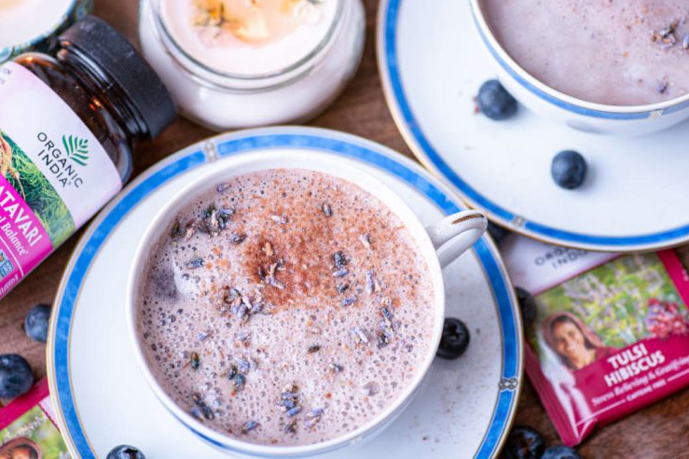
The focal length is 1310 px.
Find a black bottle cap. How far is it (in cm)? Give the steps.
Pixel: (124, 71)
Edges: (79, 20), (171, 122)
Size in pixels = √((171 − 79)² + (122 − 20)²) = 137 px
Real size ≈ 4.0 cm
Distance = focal length × real size ÷ size in pixels = 1310 × 4.0 ÷ 137 = 38.2 cm
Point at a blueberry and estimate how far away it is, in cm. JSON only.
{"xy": [7, 376], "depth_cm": 39.3}
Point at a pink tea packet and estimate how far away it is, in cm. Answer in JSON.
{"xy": [611, 331], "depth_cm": 41.6}
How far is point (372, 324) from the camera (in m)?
0.35
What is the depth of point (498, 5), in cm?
38.4
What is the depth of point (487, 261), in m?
0.39
